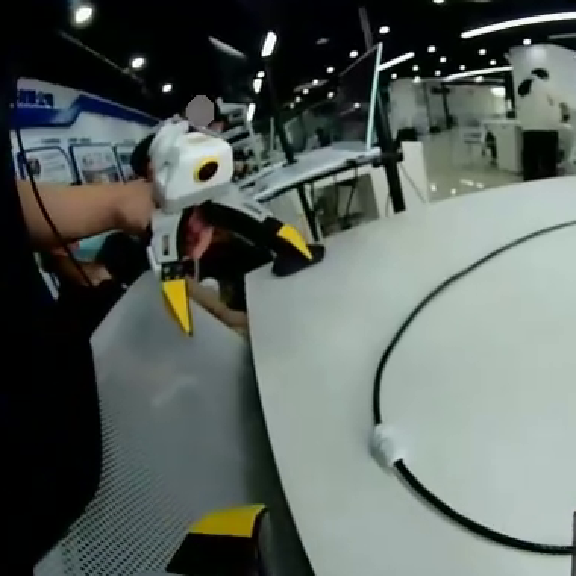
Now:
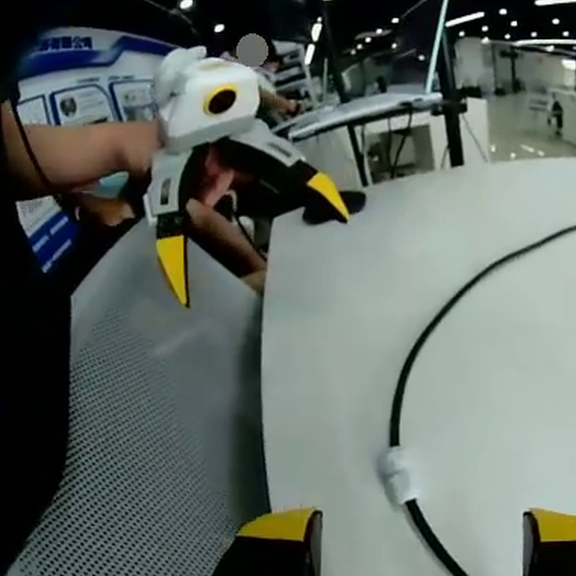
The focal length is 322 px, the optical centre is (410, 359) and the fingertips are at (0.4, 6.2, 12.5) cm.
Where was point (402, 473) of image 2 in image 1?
[387, 441]
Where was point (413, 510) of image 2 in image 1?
[401, 468]
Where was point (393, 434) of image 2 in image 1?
[376, 415]
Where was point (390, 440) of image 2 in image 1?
[374, 420]
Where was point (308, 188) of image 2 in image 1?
[279, 238]
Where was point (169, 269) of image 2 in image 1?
[175, 304]
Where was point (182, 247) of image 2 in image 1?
[184, 288]
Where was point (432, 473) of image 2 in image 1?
[412, 440]
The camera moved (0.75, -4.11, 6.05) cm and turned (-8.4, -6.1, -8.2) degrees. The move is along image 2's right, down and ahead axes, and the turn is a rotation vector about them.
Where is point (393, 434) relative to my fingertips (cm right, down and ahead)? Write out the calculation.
Match in image 1: (376, 415)
Lens distortion: small
With the camera's turn undone = (376, 415) rotated by (8.4, 6.1, 8.2) degrees = (406, 364)
Disparity in y = 364 − 434 = -70 px
Pixels from centre = 364 − 359 = 5 px
Depth = (focal length × move down − pixels from centre × move ahead) ÷ disparity = (322 × (-4.11) − 5 × 6.05) ÷ (-70) = (-1323.42 − 30.25) ÷ (-70) = -1353.67 ÷ (-70) = 19.3 cm
Right of the camera = (x − centre x) × depth ÷ focal length = (393 − 410) × 19.3 ÷ 322 = -1.0 cm
Down from the camera = (y − centre y) × depth ÷ focal length = (434 − 359) × 19.3 ÷ 322 = 4.5 cm
Offset = (right, down, depth) − fingertips = (-1.0, 4.5, 19.3) − (0.4, 6.2, 12.5) = (-1.4, -1.7, 6.8) cm
Between the fingers? no
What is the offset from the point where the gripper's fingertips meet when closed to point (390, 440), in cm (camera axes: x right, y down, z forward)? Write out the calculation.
Match in image 1: (374, 420)
Lens distortion: small
With the camera's turn undone = (374, 420) rotated by (8.4, 6.1, 8.2) degrees = (404, 369)
Disparity in y = 369 − 440 = -71 px
Pixels from centre = 369 − 359 = 10 px
Depth = (focal length × move down − pixels from centre × move ahead) ÷ disparity = (322 × (-4.11) − 10 × 6.05) ÷ (-71) = (-1323.42 − 60.5) ÷ (-71) = -1383.92 ÷ (-71) = 19.5 cm
Right of the camera = (x − centre x) × depth ÷ focal length = (390 − 410) × 19.5 ÷ 322 = -1.2 cm
Down from the camera = (y − centre y) × depth ÷ focal length = (440 − 359) × 19.5 ÷ 322 = 4.9 cm
Offset = (right, down, depth) − fingertips = (-1.2, 4.9, 19.5) − (0.4, 6.2, 12.5) = (-1.6, -1.3, 7.0) cm
Between the fingers? no
